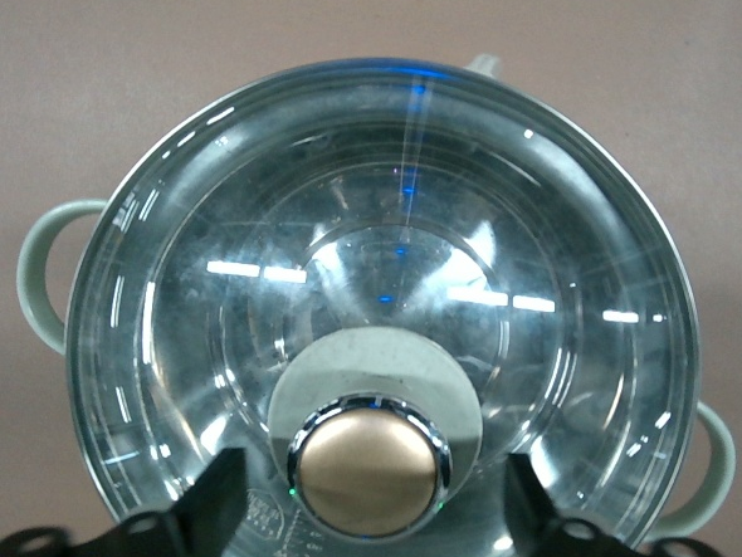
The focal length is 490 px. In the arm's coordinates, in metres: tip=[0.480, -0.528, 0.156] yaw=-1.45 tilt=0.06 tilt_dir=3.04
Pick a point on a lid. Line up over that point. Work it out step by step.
Lid: pixel (521, 287)
Where the gripper would land: (375, 482)
Error right in the picture ≈ 0.057 m
Error up in the picture ≈ 0.061 m
Picture right, in the arm's axes = (cos(yaw), sin(yaw)) = (cos(-1.45), sin(-1.45)) = (0.121, -0.993)
Picture up, in the arm's axes = (-sin(yaw), cos(yaw)) = (0.993, 0.121)
Move = error right × picture right + error up × picture up = 0.057 × (0.121, -0.993) + 0.061 × (0.993, 0.121) = (0.067, -0.049) m
Goal = tip + move = (0.480, -0.528) + (0.067, -0.049) = (0.547, -0.577) m
Length of the move = √(0.067² + (-0.049)²) = 0.083 m
Lined up before the move (within 0.02 m)? 0.083 ≥ 0.02, so no
